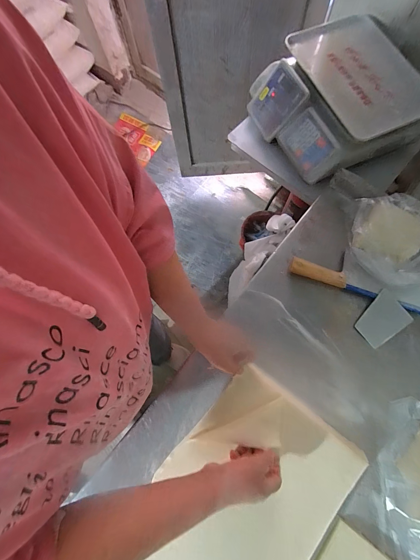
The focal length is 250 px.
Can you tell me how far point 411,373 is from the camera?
457mm

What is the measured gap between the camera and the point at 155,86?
5.680 feet

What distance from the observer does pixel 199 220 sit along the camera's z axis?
5.065 ft

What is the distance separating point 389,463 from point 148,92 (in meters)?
2.205

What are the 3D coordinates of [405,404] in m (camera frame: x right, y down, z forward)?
(0.368, 0.235, 0.436)

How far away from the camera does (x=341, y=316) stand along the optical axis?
0.495 metres

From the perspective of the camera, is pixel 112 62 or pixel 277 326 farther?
pixel 112 62

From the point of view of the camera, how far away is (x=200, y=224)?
5.017 feet

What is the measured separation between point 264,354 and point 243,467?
0.667ft

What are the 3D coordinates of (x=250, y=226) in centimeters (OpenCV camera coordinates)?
(20.4, -25.0, 124.0)

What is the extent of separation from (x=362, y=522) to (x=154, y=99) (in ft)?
7.353

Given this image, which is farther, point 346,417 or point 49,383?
point 346,417

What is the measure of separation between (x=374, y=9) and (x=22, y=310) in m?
1.036

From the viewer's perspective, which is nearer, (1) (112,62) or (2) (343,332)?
(2) (343,332)

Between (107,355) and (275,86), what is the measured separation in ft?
2.403

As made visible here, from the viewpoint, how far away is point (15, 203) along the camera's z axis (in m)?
0.161

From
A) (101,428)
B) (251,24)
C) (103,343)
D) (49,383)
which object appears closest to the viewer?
(49,383)

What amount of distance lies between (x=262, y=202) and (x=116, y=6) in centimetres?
120.5

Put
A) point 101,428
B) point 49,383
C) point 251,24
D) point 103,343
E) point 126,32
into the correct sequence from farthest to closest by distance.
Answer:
point 126,32, point 251,24, point 101,428, point 103,343, point 49,383

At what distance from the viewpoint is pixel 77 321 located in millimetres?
209

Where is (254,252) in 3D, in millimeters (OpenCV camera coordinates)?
(121, -70, 677)

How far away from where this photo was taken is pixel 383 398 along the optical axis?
0.437m

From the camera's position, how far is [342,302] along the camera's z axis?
1.649 feet
